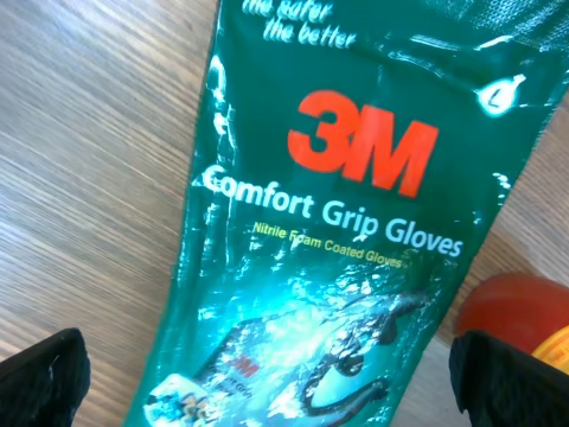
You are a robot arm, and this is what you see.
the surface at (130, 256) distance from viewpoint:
0.17 metres
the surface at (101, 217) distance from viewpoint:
0.16 metres
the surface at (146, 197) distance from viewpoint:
0.17 metres
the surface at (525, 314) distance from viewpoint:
0.17 metres
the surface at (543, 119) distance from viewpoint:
0.17 metres
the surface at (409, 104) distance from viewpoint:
0.15 metres
